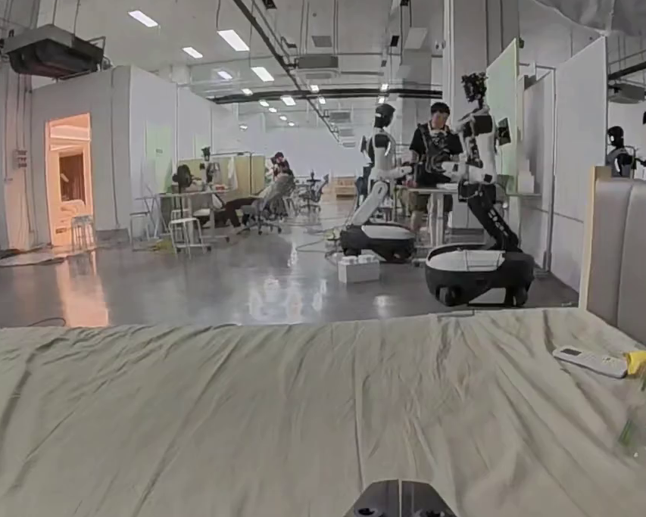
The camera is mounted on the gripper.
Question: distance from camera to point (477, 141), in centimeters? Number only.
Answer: 249.2

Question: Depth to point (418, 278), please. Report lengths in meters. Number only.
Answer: 3.505

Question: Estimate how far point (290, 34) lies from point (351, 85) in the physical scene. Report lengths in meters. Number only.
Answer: 1.553

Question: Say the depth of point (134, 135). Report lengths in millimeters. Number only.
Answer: 6682

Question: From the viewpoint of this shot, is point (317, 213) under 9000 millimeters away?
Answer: yes

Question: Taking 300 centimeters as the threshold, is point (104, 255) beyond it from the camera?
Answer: yes

